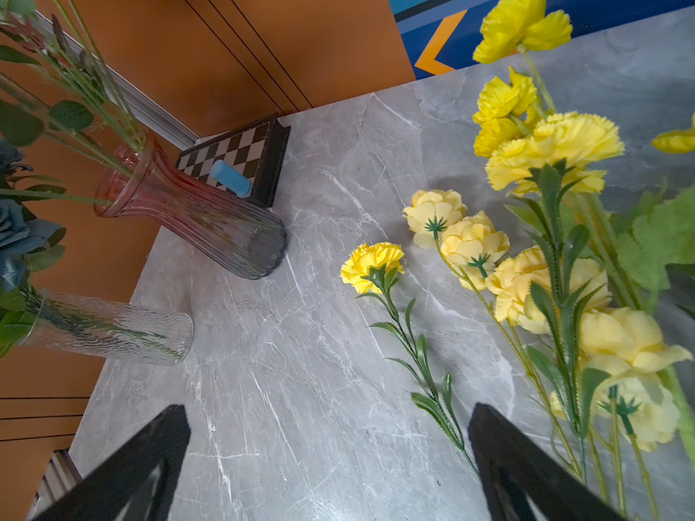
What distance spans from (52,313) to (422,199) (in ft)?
1.491

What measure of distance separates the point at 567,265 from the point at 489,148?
12.3 cm

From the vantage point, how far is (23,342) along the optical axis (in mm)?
327

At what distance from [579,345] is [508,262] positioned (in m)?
0.073

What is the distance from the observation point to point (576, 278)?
0.198 m

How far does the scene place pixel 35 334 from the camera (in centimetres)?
32.9

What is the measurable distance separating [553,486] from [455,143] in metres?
0.347

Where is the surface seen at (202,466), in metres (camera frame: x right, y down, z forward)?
(-0.196, 0.258, 0.384)

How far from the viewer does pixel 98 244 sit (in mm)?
607

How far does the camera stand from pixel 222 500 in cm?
35.2

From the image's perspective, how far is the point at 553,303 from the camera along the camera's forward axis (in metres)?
0.198

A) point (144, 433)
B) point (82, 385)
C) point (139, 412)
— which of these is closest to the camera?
point (144, 433)

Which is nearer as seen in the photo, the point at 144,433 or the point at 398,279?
the point at 144,433

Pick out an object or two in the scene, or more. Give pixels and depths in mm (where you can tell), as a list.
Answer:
- pink-tinted ribbed vase [191,217]: 325 mm
- clear textured vase [110,333]

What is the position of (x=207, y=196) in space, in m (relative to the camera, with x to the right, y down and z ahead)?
(-0.167, -0.071, 0.336)

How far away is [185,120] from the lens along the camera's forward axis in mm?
698

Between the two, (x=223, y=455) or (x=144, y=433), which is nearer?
(x=144, y=433)

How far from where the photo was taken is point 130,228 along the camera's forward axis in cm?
65.7
